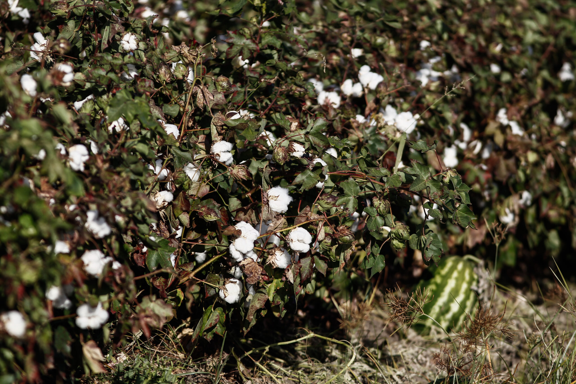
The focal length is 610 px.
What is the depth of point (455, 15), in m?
1.916
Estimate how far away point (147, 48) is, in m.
1.322
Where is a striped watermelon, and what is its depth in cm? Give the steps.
Location: (450, 293)
Edges: (442, 326), (461, 257)
Size in pixels = √((461 - 442)² + (326 - 257)²) = 72 px
Real size ≈ 19.5 cm
Distance from the camera = focal length × real size / size in pixels = 610 × 19.5 / 72 = 165.2 cm
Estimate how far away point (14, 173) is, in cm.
99.1
